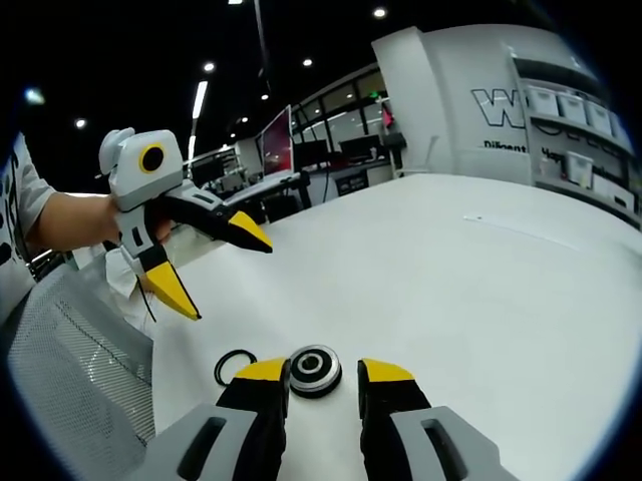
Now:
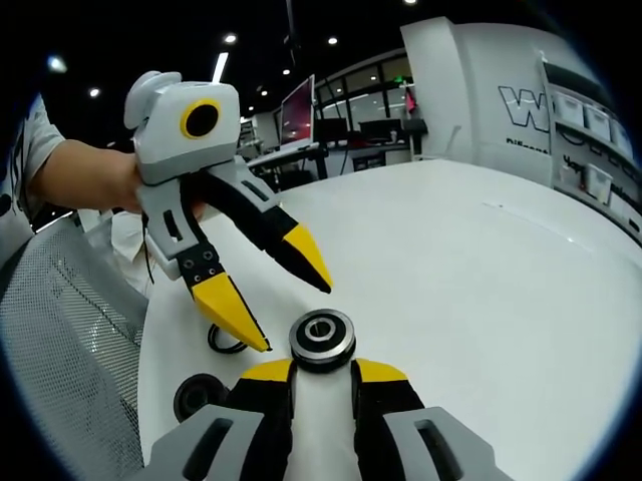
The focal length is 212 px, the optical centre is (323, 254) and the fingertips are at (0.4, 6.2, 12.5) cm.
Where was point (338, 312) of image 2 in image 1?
[325, 346]
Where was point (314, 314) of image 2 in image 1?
[305, 350]
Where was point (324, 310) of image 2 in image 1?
[313, 346]
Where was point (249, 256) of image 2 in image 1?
[235, 288]
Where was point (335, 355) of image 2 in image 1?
[324, 383]
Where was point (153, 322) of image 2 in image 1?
[160, 360]
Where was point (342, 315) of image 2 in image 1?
[328, 349]
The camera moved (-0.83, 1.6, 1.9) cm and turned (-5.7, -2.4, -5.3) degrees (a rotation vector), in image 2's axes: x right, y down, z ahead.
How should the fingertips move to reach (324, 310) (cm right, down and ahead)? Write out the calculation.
Same point in image 1: (313, 346)
Lens distortion: too large to triangulate
Estimated depth ≈ 14.1 cm
Right of the camera = (x - centre x) * depth / focal length = (324 - 323) * 14.1 / 212 = 0.1 cm
Down from the camera = (y - centre y) * depth / focal length = (310 - 254) * 14.1 / 212 = 3.7 cm
From the fingertips = (right, down, depth) - fingertips = (0.1, 3.7, 14.1) - (0.4, 6.2, 12.5) = (-0.3, -2.5, 1.6) cm
Between the fingers? no
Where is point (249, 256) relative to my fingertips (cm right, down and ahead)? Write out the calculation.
Same point in image 1: (235, 288)
Lens distortion: small
With the camera's turn undone = (235, 288) rotated by (5.7, 2.4, 5.3) degrees = (244, 259)
Parallax in x = 244 - 249 = -5 px, too small to triangulate
Estimated depth ≈ 26.7 cm
Right of the camera ≈ -9.8 cm
Down from the camera ≈ 0.2 cm
From the fingertips = (right, down, depth) - fingertips = (-9.8, 0.2, 26.7) - (0.4, 6.2, 12.5) = (-10.2, -6.0, 14.2) cm
Between the fingers? no
